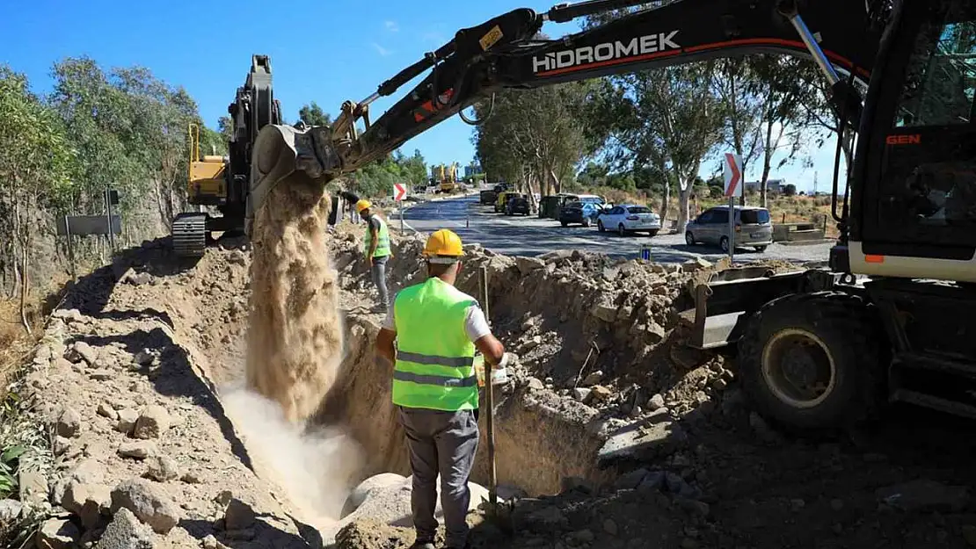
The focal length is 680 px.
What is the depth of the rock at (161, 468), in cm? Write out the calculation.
Endpoints: (143, 474), (179, 474)
Actual size ≈ 27.3 cm
Size in the image = 179 − 143 = 36 px
Depth = focal length × actual size / size in the image = 680 × 27.3 / 36 = 515.7 cm
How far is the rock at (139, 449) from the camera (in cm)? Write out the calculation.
Endpoints: (117, 450), (156, 450)
Actual size ≈ 31.6 cm
Size in the image = 156 − 117 = 39 px
Depth = focal length × actual size / size in the image = 680 × 31.6 / 39 = 551.0 cm
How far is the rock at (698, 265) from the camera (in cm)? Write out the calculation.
Endpoints: (681, 268), (711, 263)
Actual size ≈ 35.7 cm
Size in the image = √((711 − 681)² + (268 − 263)²) = 30 px
Depth = focal length × actual size / size in the image = 680 × 35.7 / 30 = 809.2 cm
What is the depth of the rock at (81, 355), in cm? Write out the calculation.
Endpoints: (66, 351), (97, 357)
Actual size ≈ 33.0 cm
Size in the image = √((97 − 66)² + (357 − 351)²) = 32 px
Depth = focal length × actual size / size in the image = 680 × 33.0 / 32 = 701.2 cm
